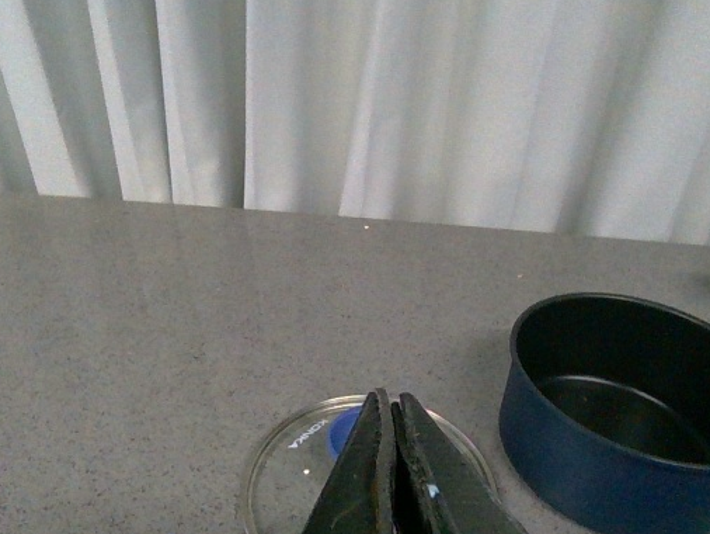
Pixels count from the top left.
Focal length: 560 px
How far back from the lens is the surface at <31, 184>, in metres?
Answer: 0.804 m
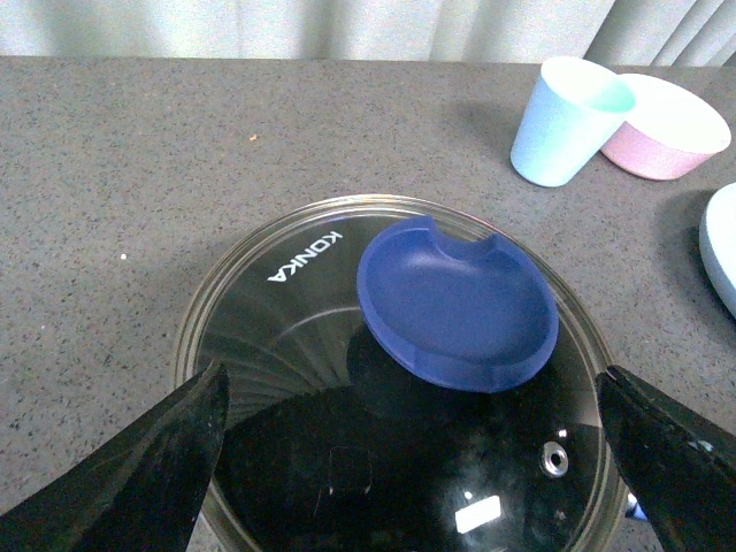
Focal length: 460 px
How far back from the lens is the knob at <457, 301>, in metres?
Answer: 0.138 m
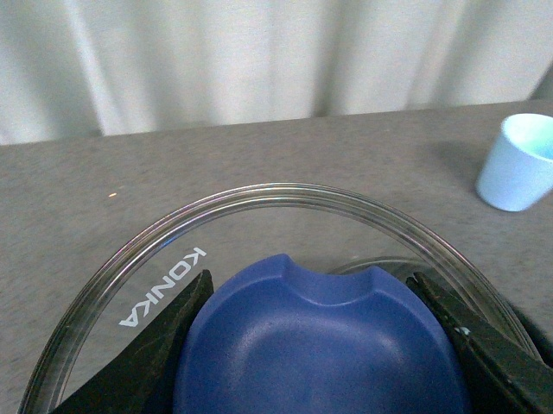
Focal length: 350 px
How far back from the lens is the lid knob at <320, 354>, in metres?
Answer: 0.080 m
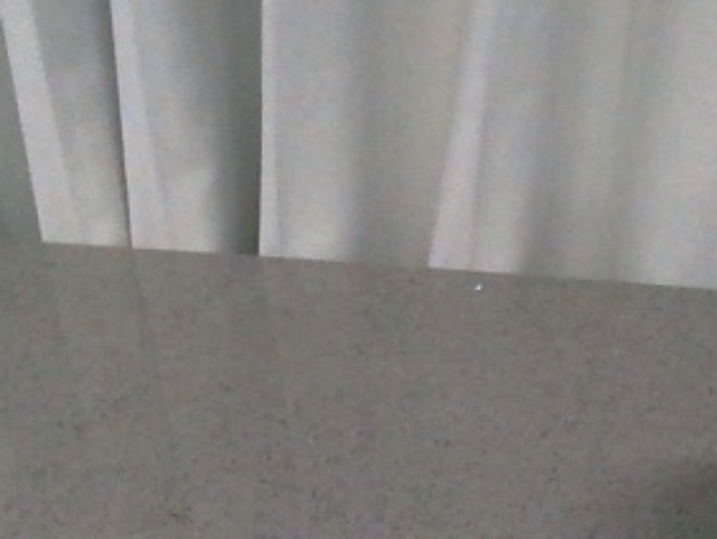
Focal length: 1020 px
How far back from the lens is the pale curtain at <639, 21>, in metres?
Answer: 0.677 m
